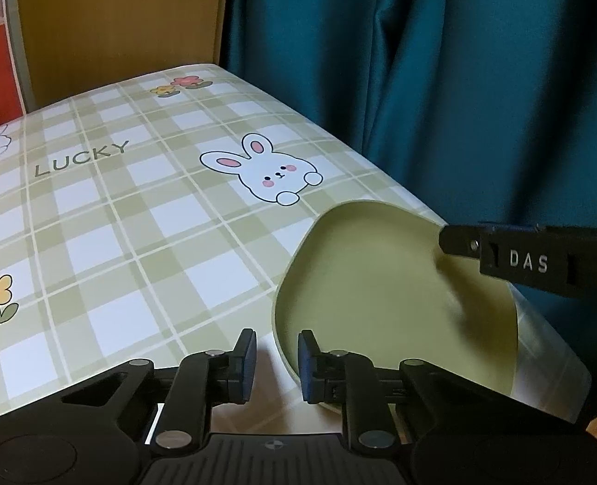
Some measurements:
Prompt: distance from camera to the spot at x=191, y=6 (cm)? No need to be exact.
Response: 37 cm

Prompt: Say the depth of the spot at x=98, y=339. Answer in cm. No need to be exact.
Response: 15 cm

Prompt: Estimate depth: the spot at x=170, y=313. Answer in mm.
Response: 169 mm

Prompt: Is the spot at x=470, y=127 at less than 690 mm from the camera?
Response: yes

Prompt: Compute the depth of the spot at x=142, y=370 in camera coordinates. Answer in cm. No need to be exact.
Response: 8 cm

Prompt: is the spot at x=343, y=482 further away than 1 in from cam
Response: yes

